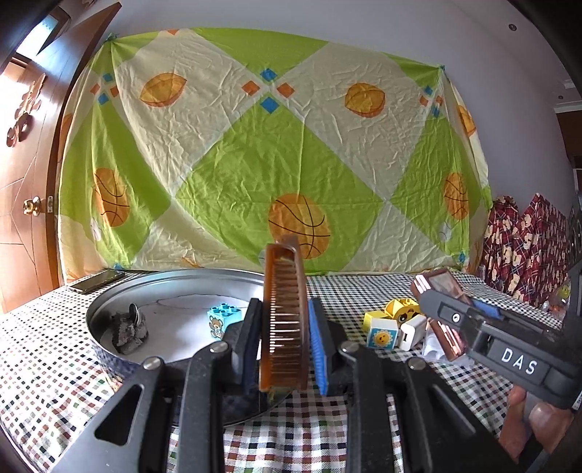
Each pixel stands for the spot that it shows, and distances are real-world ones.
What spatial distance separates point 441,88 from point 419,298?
34.28 inches

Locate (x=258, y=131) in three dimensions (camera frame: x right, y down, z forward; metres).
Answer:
(-0.077, -0.253, 0.492)

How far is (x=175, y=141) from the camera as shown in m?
0.460

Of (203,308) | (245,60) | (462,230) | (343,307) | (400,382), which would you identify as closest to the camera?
(400,382)

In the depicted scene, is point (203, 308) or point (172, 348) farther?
point (203, 308)

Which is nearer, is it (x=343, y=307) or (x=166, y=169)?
(x=343, y=307)

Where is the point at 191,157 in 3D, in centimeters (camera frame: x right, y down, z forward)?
(-23.7, -19.3, 47.4)

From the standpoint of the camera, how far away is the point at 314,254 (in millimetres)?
556

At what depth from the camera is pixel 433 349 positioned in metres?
0.205

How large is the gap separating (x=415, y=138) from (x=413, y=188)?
16.3 centimetres

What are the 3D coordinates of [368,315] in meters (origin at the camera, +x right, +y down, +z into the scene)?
(0.114, 0.114, 0.295)

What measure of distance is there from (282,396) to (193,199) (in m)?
0.467

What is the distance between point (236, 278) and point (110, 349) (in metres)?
0.228

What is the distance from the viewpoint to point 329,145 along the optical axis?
52.2 centimetres

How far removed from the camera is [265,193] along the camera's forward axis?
0.513 m

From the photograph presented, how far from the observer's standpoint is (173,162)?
47.0cm

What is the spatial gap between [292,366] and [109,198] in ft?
2.022

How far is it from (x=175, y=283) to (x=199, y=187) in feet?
0.822

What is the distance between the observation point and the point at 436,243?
600 millimetres

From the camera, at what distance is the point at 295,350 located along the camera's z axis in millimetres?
102

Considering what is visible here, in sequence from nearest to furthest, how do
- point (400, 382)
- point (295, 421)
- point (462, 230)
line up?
1. point (400, 382)
2. point (295, 421)
3. point (462, 230)

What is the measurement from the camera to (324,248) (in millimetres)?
555

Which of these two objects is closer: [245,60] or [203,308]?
[203,308]
